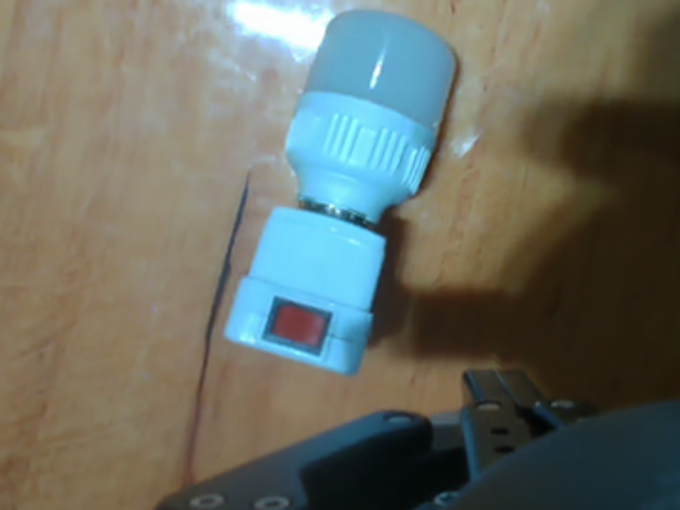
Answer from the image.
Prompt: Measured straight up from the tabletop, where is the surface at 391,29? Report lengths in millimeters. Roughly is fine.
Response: approximately 41 mm

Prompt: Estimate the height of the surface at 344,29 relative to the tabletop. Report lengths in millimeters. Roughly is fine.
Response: approximately 38 mm

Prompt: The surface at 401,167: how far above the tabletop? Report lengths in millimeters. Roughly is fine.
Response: approximately 51 mm

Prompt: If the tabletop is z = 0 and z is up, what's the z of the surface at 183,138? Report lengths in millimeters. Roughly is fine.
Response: approximately 0 mm

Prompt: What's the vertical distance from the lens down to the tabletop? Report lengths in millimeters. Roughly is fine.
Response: approximately 327 mm

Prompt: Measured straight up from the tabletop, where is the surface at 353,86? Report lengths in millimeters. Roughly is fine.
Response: approximately 51 mm

